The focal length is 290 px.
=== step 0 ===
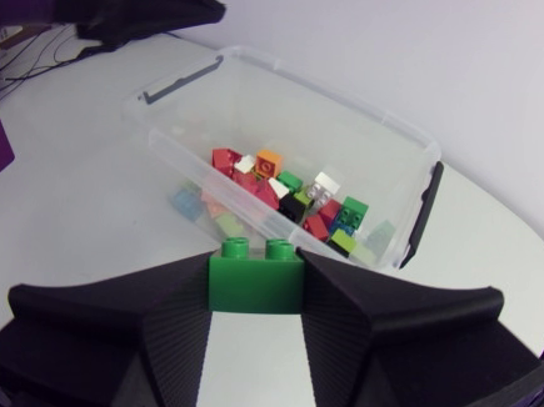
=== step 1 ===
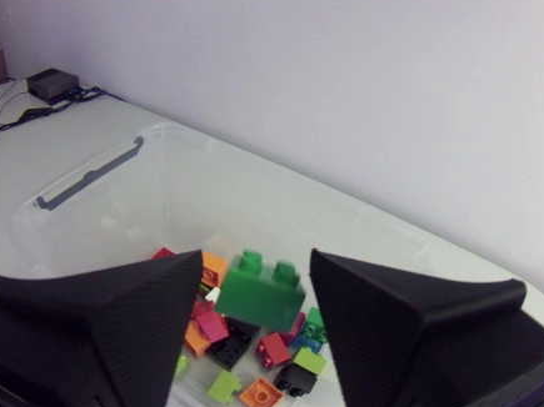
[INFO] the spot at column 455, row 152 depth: 37.9 centimeters
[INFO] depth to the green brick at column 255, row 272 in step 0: 9.1 centimeters
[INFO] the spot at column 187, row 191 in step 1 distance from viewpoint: 28.6 centimeters
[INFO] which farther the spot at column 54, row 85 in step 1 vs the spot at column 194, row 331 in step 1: the spot at column 54, row 85 in step 1
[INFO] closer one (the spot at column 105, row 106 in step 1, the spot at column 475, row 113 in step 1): the spot at column 475, row 113 in step 1
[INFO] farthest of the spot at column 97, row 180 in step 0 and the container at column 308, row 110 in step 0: the spot at column 97, row 180 in step 0
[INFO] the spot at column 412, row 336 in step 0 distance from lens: 4.1 centimeters
